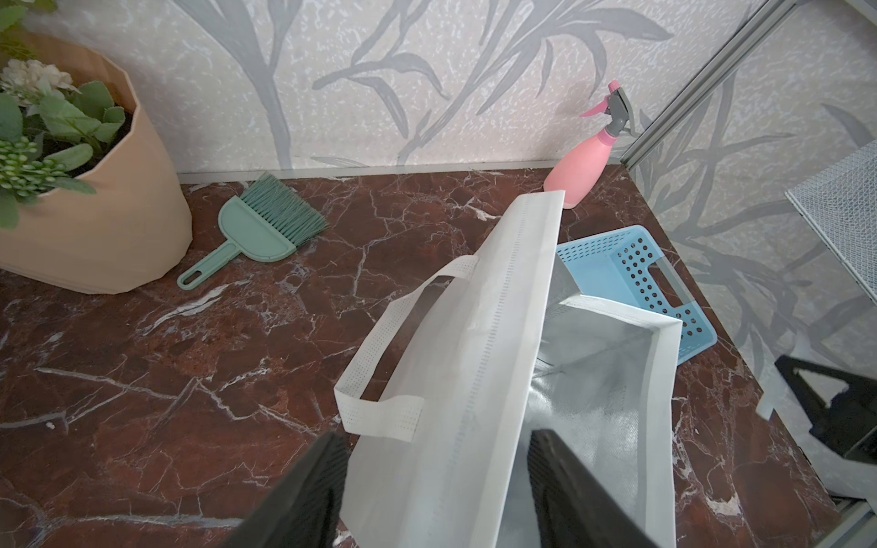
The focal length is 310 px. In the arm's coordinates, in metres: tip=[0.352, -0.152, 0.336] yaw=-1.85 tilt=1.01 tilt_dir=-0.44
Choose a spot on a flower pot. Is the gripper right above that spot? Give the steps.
Flower pot: at (102, 242)
Going straight down, the gripper lands at: (370, 455)
Gap right in the image ≈ -0.277 m
Gap up in the image ≈ 0.166 m
Image right, in the arm's axes = (cos(yaw), sin(yaw)) = (cos(-1.85), sin(-1.85)) = (-0.276, -0.961)
Image up, in the arm's axes = (-sin(yaw), cos(yaw)) = (0.961, -0.276)
Move = gap right * image right + gap up * image up = -0.277 * (-0.276, -0.961) + 0.166 * (0.961, -0.276) = (0.236, 0.220) m
Goal = tip + move = (0.352, -0.152) + (0.236, 0.220) = (0.588, 0.068) m
Length of the move = sqrt(0.236^2 + 0.220^2) = 0.323 m
Lined up (within 0.02 m)? 0.323 >= 0.02, so no
